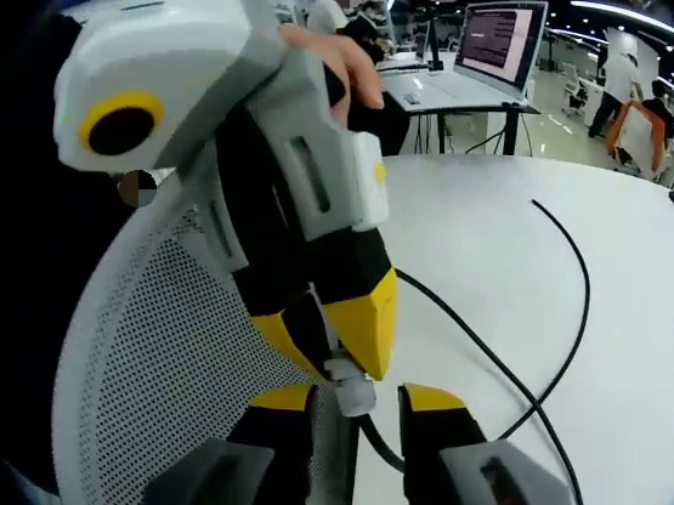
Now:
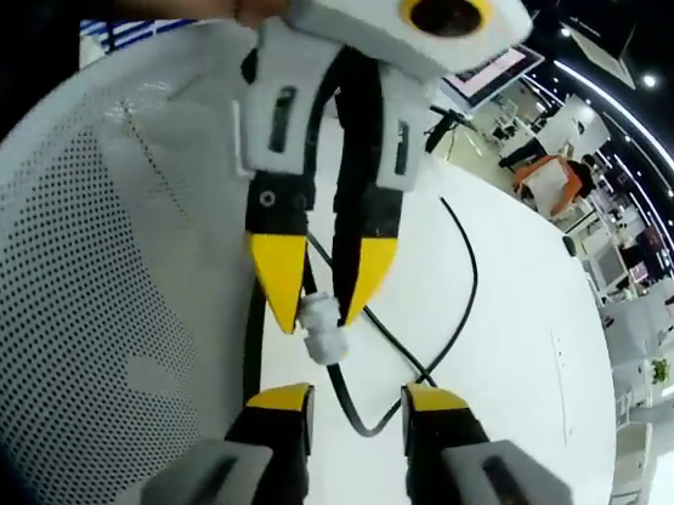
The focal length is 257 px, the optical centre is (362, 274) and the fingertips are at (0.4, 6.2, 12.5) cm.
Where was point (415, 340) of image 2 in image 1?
[527, 368]
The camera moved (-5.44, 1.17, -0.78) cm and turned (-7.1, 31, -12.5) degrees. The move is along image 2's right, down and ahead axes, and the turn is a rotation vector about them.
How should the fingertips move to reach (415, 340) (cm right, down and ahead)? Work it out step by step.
In image 1: (527, 368)
Lens distortion: too large to triangulate
Estimated depth: about 29.8 cm
Right of the camera: about 6.5 cm
Down from the camera: about 8.0 cm
Offset = (right, down, depth) - fingertips = (6.5, 8.0, 29.8) - (0.4, 6.2, 12.5) = (6.1, 1.8, 17.3) cm
Between the fingers? no
